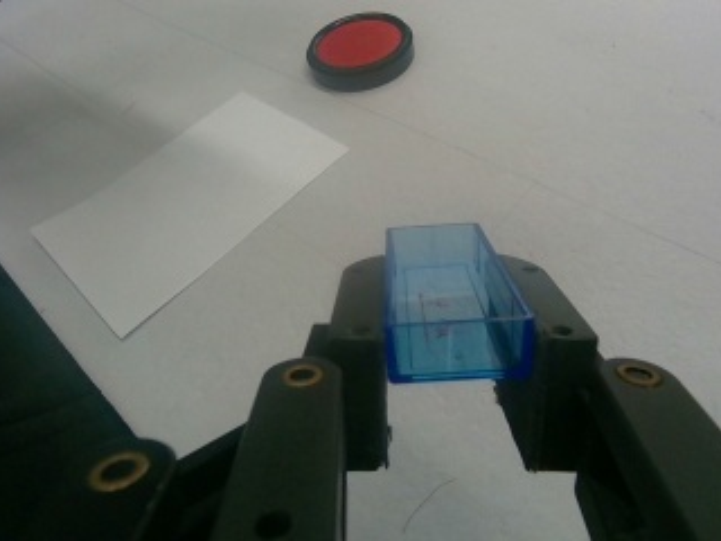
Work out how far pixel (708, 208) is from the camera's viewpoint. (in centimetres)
Close to 20.2 centimetres.
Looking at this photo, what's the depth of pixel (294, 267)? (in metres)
0.234 metres, roughly.
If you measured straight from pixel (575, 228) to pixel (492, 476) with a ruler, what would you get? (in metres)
approx 0.113 metres
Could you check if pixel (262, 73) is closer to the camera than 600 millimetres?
Yep.
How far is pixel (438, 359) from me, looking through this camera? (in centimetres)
8.0 centimetres.
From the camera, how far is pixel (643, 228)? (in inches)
8.0 inches, roughly.
